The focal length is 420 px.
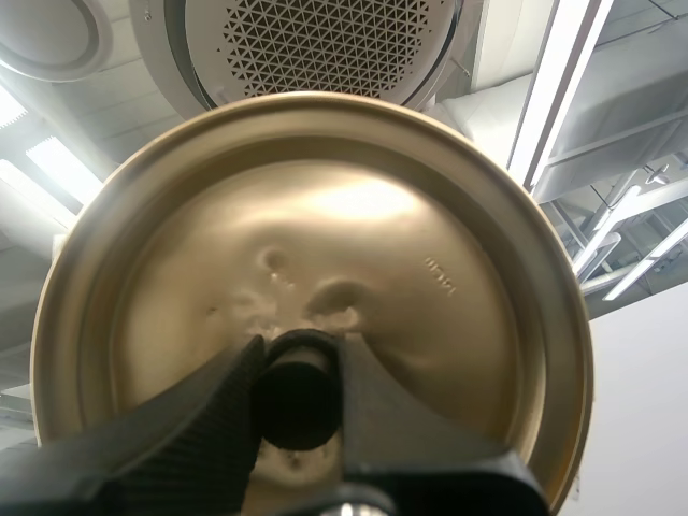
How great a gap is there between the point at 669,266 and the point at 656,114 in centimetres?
220.9

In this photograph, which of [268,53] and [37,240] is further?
[37,240]

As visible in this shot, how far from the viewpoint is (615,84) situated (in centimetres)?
205.8

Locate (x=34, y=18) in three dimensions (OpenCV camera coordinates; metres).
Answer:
(-0.645, -0.486, 0.847)

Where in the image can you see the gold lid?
(355, 238)

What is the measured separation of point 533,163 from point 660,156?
3.976ft

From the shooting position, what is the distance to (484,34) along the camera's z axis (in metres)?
2.179

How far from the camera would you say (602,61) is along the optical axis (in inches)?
83.75

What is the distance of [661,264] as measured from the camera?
3.947 meters

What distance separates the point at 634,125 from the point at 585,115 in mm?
453

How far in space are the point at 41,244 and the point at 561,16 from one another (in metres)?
2.531

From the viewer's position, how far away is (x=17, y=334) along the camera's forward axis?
2.637 metres

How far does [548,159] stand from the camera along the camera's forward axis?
2.388 m

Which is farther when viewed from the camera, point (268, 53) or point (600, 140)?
point (600, 140)

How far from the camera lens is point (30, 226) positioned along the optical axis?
1.982 metres

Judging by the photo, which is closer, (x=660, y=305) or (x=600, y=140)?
(x=660, y=305)

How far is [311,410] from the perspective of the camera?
11.1 centimetres

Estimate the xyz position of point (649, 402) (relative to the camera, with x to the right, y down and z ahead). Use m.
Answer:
(0.380, 0.186, 0.528)
